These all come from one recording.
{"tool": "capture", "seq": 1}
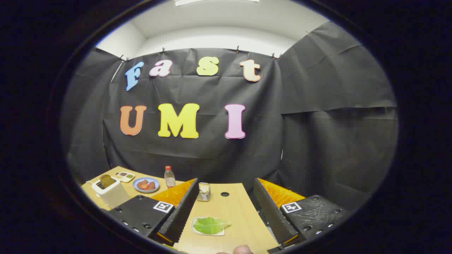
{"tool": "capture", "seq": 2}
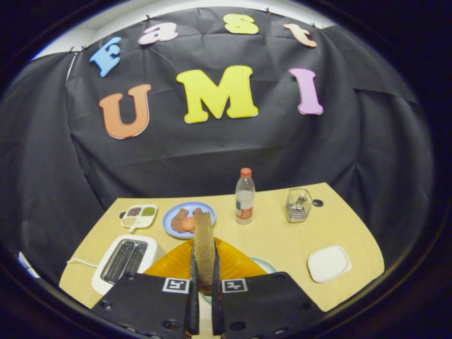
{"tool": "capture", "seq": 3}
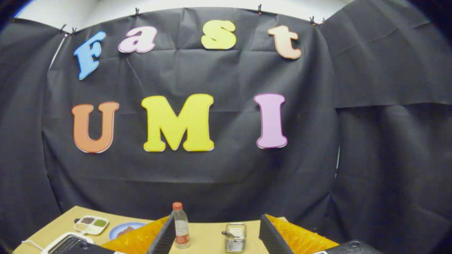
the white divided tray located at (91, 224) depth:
18.8 inches
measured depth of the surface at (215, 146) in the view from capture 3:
33.9 inches
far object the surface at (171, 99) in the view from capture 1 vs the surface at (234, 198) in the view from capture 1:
the surface at (171, 99) in the view from capture 1
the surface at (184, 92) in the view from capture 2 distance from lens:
24.9 inches
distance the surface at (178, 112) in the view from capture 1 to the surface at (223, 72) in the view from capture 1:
22.1 inches
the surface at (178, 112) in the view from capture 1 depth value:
34.2 inches
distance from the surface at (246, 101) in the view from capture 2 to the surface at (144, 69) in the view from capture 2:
22.9 inches
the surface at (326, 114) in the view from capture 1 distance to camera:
19.5 inches
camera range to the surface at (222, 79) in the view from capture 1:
35.8 inches
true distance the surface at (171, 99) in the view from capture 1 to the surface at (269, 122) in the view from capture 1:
34.3 inches
